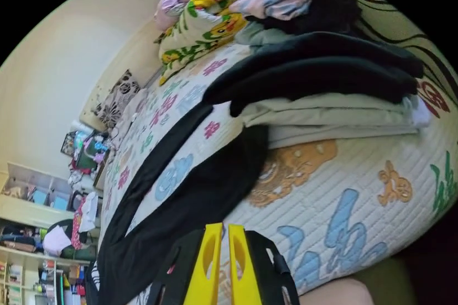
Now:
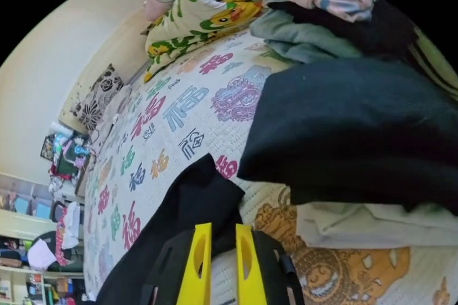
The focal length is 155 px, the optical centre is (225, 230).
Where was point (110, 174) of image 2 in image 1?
[130, 157]
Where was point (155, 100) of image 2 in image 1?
[169, 98]
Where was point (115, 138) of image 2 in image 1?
[135, 131]
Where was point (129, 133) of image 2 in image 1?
[148, 124]
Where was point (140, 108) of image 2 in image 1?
[157, 105]
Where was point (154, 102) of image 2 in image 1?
[168, 99]
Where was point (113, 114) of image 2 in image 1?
[132, 113]
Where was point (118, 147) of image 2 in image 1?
[138, 136]
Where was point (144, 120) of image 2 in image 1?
[161, 112]
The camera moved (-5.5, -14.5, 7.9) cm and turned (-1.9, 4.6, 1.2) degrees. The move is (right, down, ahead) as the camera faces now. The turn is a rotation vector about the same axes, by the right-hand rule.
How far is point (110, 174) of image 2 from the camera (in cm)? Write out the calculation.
Same point in image 1: (130, 157)
Lens distortion: too large to triangulate
Estimated depth ≈ 51.4 cm
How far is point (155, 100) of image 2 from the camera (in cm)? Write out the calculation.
Same point in image 1: (169, 98)
Lens distortion: too large to triangulate
Estimated depth ≈ 42.0 cm
